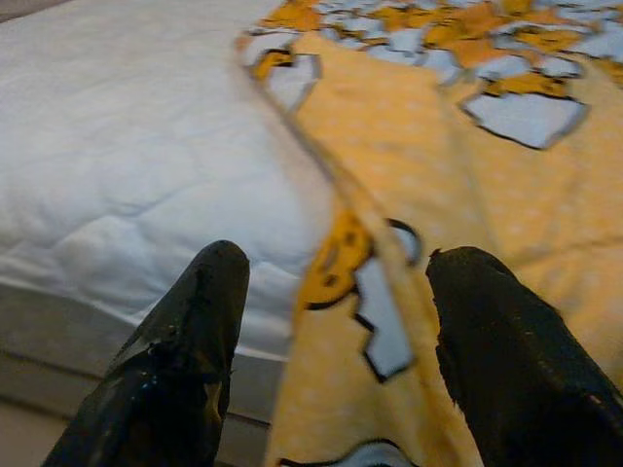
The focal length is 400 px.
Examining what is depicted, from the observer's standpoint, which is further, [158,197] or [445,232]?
[158,197]

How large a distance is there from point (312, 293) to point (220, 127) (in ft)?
0.946

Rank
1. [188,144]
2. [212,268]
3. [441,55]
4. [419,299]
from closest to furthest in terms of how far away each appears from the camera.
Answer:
[212,268]
[419,299]
[188,144]
[441,55]

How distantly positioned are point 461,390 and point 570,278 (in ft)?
0.937

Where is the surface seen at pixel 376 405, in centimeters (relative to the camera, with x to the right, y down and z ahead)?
(4.9, 13.2, 30.0)

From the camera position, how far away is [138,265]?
1.407ft

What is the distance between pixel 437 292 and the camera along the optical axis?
99 millimetres

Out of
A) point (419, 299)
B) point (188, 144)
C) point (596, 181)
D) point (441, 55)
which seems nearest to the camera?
point (419, 299)

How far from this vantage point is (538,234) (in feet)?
1.078

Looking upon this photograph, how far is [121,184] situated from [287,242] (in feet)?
0.708

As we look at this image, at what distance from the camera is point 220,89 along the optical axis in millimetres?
604

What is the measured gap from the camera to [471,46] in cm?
64.6

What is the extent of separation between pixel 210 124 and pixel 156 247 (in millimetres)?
188

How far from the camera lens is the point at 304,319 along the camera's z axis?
0.326m

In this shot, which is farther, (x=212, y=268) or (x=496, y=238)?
(x=496, y=238)

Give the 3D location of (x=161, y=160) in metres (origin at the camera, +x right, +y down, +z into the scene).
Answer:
(-0.177, -0.085, 0.468)

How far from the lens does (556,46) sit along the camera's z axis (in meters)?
0.641

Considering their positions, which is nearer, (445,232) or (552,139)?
(445,232)

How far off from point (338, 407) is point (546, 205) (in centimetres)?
24.8

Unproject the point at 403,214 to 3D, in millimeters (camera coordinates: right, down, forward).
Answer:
(70, -13, 303)

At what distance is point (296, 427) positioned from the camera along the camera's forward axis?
12.83 inches

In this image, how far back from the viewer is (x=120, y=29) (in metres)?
0.909

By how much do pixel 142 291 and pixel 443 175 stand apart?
33.3cm
